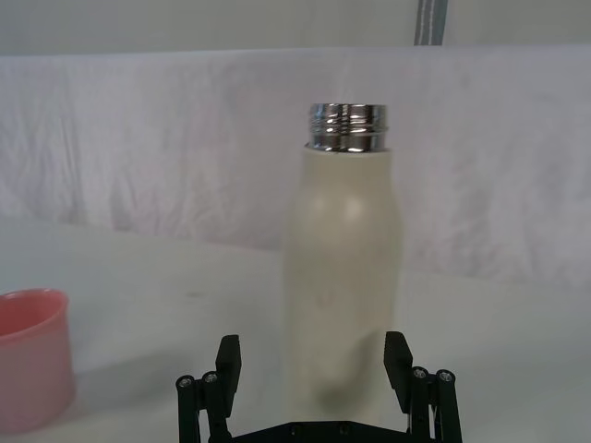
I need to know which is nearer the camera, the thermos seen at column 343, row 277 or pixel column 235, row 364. Pixel column 235, row 364 is closest.
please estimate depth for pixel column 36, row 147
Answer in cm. The camera is 73.7 centimeters from pixel column 36, row 147.
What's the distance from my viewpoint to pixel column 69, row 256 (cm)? 56.0 centimeters, roughly.
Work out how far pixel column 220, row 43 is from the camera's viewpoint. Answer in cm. Somewhere near 82.1 centimeters.
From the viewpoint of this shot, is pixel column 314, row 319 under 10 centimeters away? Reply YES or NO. NO
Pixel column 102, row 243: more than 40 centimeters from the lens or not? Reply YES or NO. YES
